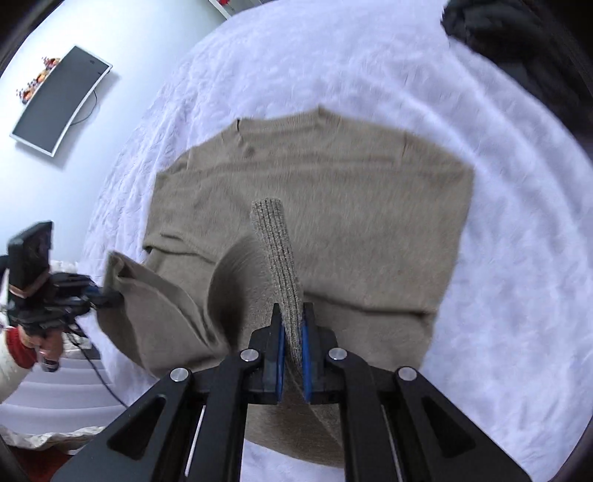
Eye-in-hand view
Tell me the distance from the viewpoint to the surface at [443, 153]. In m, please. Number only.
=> 0.184
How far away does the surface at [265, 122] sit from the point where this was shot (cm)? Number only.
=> 29.5
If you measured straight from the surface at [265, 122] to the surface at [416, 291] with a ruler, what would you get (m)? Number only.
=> 0.293
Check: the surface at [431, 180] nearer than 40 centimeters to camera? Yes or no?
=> yes
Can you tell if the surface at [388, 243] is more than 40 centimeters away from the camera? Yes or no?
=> no
